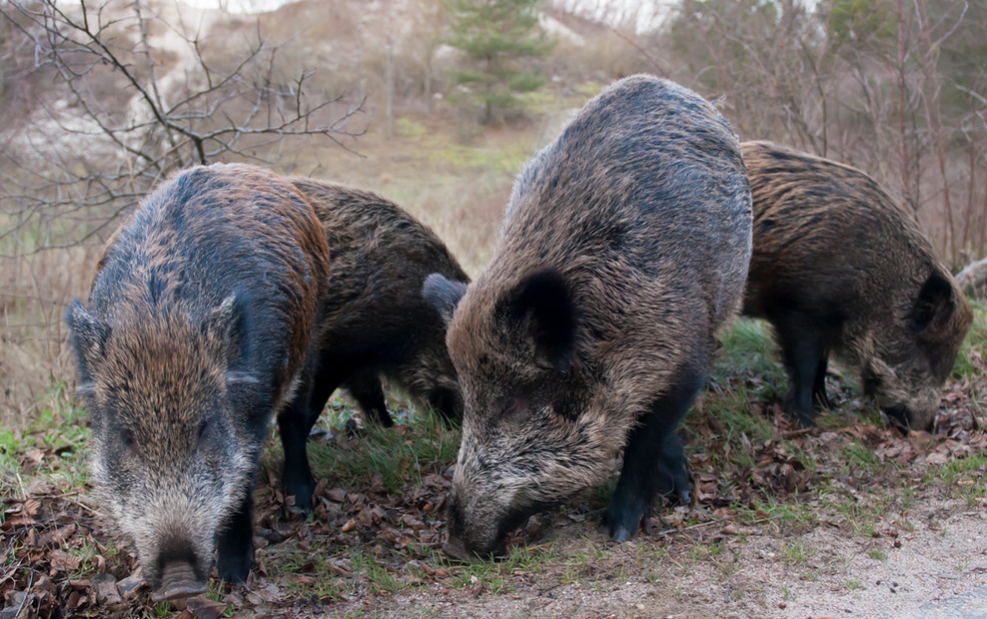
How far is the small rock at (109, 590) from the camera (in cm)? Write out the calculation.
Opposite edges: (101, 572), (110, 605)
Real size ~ 14.4 cm
Size in pixels = sqrt((110 - 101)**2 + (605 - 572)**2) = 34 px
Focal length ~ 780 px
Depth = focal length * real size / size in pixels = 780 * 14.4 / 34 = 330.4 cm
